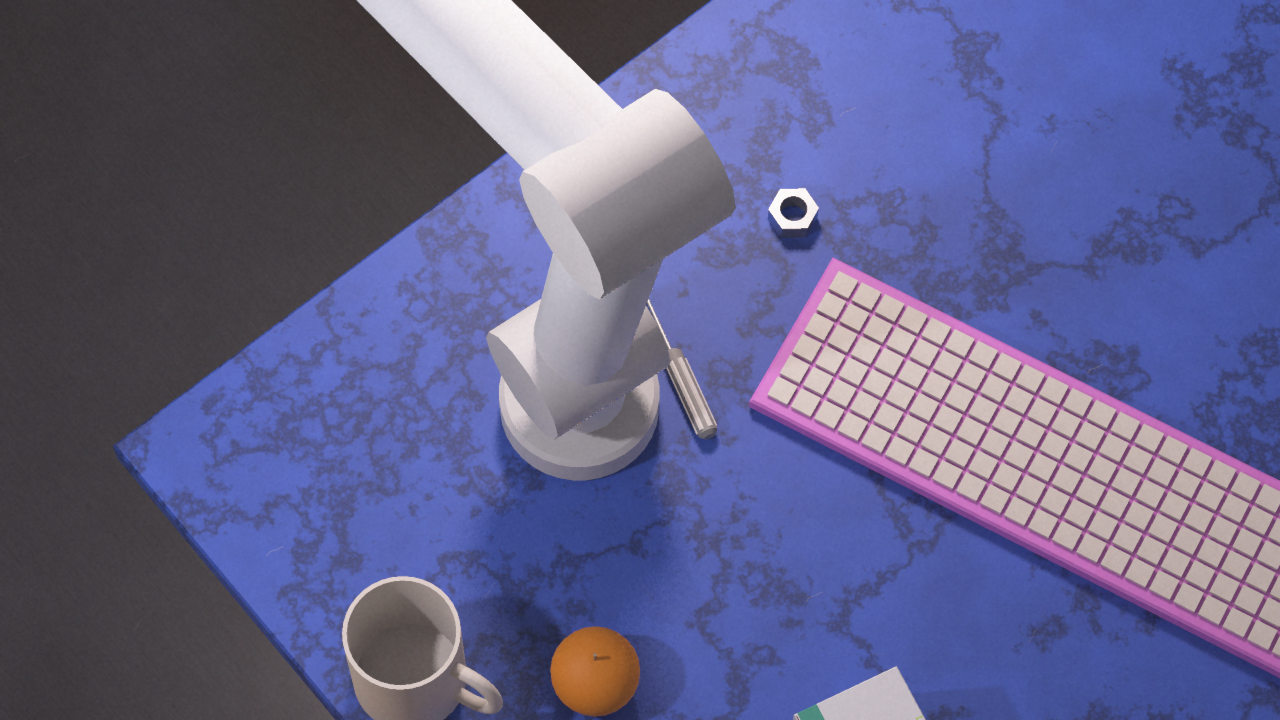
1. What is the distance between the camera and the screwdriver at (688, 388)? (in feet) Format: JSON
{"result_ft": 7.9}
2. Is pixel (1069, 309) less than 6.4 feet away from where the picture was taken? Format: JSON
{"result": false}
3. Guess how far the mug at (410, 653) is from the lens. (in feet) Format: JSON
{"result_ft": 7.7}
4. What's the length of the vector from the keyboard at (1035, 458) to the nut at (793, 200)? (in feet) Format: JSON
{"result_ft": 0.9}
